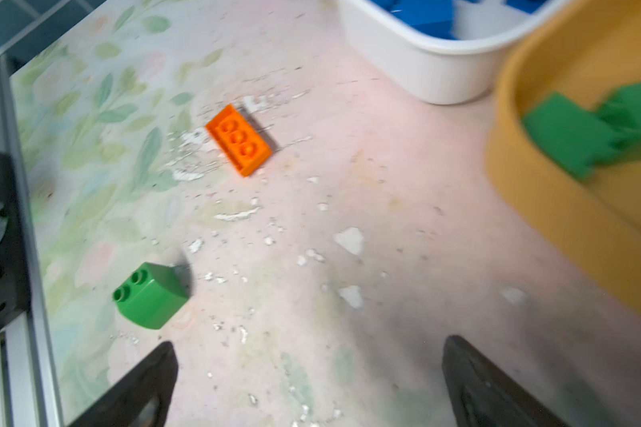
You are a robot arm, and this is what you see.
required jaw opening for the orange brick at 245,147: 3.2cm.
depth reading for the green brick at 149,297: 19.0cm.
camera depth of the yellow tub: 18.8cm.
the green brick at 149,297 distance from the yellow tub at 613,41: 36.5cm.
